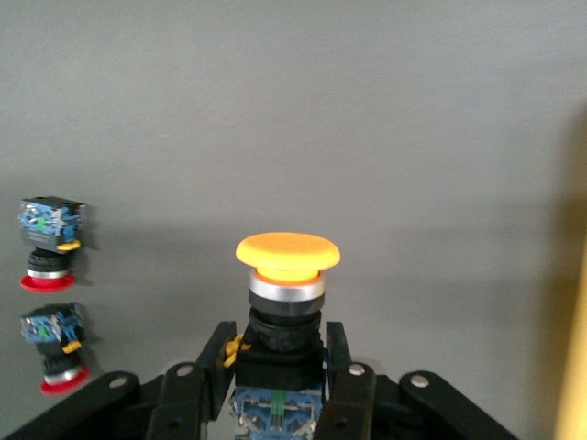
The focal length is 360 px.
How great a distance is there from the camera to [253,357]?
13.2 centimetres

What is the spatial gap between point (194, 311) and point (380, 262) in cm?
17.0

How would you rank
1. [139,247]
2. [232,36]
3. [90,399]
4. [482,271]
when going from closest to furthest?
[90,399], [232,36], [482,271], [139,247]

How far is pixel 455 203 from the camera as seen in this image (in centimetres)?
27.7

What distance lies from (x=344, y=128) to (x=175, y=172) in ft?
0.466

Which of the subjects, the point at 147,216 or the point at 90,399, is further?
the point at 147,216

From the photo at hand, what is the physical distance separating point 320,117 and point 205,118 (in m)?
0.091

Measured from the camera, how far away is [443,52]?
25.4 centimetres

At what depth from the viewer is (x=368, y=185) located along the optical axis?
0.281m

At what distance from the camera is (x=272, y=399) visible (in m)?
0.135

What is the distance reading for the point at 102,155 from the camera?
0.975ft

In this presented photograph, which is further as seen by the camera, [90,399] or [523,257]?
[523,257]

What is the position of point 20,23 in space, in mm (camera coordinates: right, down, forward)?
(-218, -157, 280)

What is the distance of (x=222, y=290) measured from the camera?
1.028 feet

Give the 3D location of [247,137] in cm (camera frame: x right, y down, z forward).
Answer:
(-3.9, -6.7, 28.2)

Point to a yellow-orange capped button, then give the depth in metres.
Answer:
[286, 252], 0.133 metres

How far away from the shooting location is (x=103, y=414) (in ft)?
0.322

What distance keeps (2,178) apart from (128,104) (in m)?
0.140
